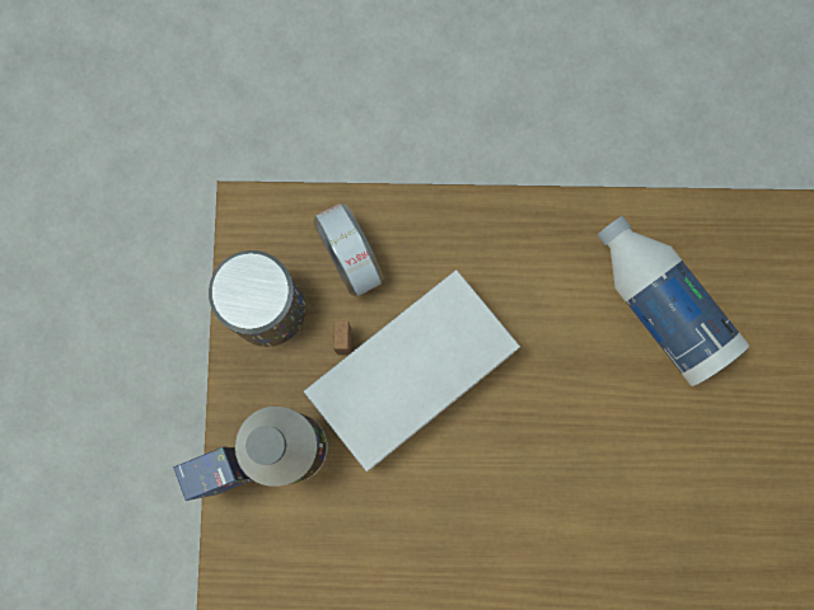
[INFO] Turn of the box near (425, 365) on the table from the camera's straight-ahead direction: 52 deg
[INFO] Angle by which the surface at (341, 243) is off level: 1 deg
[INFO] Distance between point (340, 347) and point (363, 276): 6.8 cm
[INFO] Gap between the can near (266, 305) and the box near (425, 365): 5.6 cm
